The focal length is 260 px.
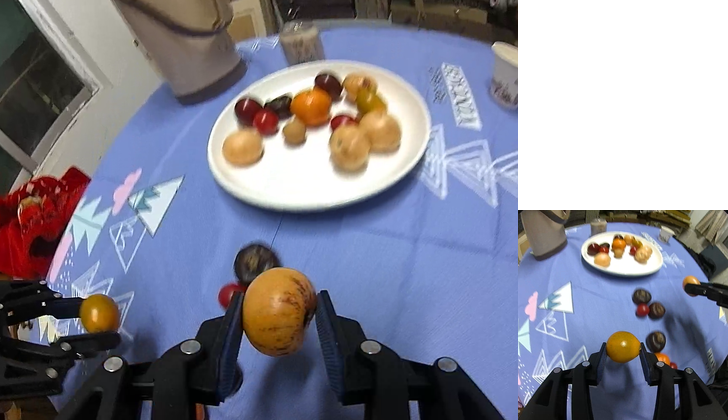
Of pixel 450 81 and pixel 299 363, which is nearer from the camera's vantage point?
pixel 299 363

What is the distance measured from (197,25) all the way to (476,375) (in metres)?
0.557

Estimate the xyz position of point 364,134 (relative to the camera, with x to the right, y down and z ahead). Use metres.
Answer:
(0.099, -0.074, 0.226)

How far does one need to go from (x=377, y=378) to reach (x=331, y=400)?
13.7cm

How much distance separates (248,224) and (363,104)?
18.4 centimetres

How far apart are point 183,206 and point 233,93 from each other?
0.241 metres

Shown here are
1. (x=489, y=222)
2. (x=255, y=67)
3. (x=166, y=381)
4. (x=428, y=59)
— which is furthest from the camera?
(x=255, y=67)

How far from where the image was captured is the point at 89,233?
381 mm

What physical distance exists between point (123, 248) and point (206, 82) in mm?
314

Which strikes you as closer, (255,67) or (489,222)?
(489,222)

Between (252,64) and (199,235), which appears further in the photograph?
(252,64)

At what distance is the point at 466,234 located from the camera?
17.5cm

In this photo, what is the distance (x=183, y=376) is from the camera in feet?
0.202

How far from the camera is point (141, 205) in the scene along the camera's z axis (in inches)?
13.90

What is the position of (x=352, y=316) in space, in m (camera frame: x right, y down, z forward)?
(0.074, 0.084, 0.182)

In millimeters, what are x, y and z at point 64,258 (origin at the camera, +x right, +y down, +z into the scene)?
(-359, 77, 369)

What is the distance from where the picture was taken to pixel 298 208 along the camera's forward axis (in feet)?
0.698

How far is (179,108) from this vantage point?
48.0cm

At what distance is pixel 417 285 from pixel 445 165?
0.138 m

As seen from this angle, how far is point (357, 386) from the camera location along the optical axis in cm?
5.8

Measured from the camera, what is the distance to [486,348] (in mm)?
120

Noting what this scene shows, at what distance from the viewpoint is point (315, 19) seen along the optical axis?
104.3 centimetres

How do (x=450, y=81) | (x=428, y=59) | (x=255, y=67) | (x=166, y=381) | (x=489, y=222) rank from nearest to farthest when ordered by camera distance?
(x=166, y=381)
(x=489, y=222)
(x=450, y=81)
(x=428, y=59)
(x=255, y=67)
